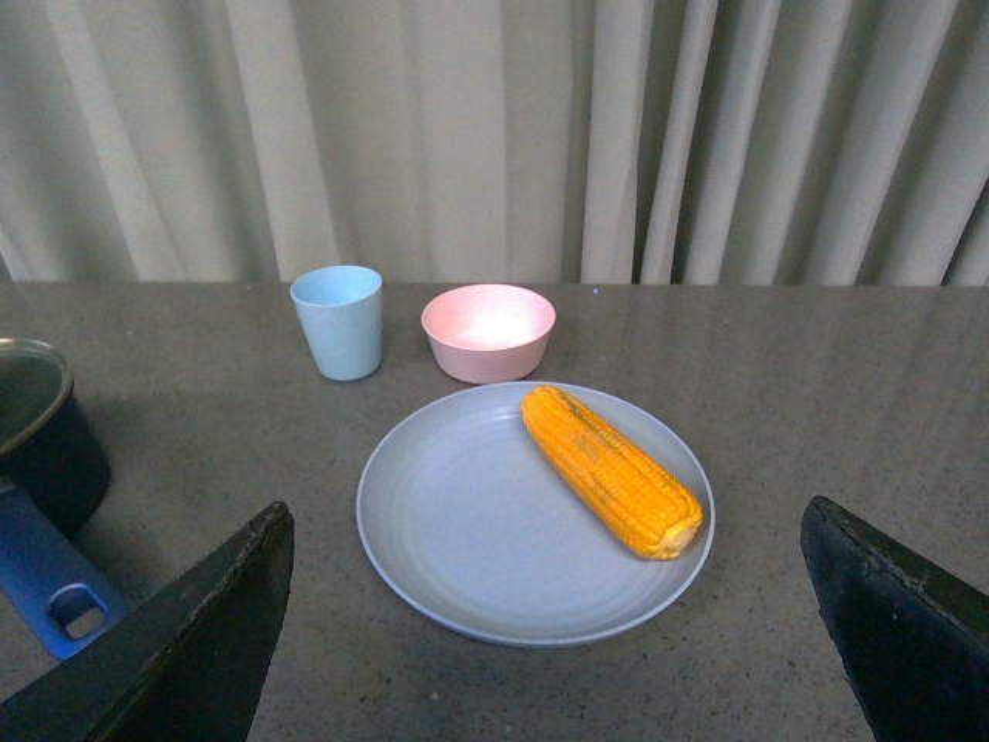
- What three-part shift, in the hand's frame, reaches the plate seen at (475, 532)?
- That's 21 mm left, 214 mm down and 217 mm forward.
